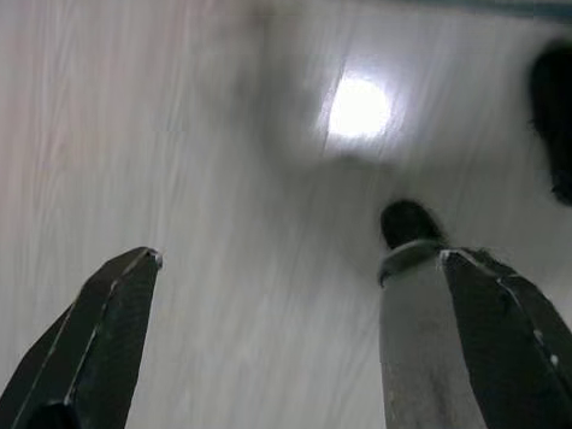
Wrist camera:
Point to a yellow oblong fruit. I don't see the yellow oblong fruit anywhere in the frame.
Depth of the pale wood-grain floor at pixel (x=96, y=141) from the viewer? 62 centimeters
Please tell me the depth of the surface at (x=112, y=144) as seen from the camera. 62 centimeters
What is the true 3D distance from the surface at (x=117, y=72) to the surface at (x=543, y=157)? 50 centimeters
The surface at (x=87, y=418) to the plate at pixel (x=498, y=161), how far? This photo doesn't show any plate.
